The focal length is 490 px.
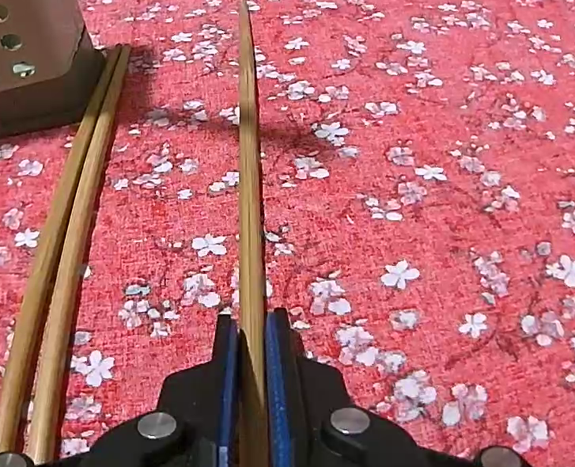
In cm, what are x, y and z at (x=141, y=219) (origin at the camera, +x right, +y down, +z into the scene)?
(-4.9, -0.4, 15.9)

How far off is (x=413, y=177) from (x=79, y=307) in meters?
0.117

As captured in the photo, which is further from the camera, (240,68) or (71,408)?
(240,68)

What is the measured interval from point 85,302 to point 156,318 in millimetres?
25

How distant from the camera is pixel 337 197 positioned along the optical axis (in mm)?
160

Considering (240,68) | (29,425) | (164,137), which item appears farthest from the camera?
(240,68)

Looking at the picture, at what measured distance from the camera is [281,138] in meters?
0.179

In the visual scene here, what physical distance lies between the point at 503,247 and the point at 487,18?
6.07 inches

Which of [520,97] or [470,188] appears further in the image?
[520,97]

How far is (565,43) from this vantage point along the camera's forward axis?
0.712ft

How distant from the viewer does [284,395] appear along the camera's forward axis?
83 millimetres

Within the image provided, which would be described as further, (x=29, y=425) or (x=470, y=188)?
(x=470, y=188)

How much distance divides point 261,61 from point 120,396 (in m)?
0.156

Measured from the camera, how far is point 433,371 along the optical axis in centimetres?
12.1

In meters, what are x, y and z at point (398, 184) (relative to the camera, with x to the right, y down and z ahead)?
(0.038, -0.016, 0.162)

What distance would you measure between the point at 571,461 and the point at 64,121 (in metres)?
0.223

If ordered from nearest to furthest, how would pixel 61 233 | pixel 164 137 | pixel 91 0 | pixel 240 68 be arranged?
1. pixel 61 233
2. pixel 164 137
3. pixel 240 68
4. pixel 91 0

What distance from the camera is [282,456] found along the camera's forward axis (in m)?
0.072

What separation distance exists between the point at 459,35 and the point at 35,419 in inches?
9.49

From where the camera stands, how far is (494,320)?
0.422 ft

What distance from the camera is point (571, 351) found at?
0.394 feet

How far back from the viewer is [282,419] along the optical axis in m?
0.078

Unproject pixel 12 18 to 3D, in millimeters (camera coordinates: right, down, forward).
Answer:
(-104, -81, 152)
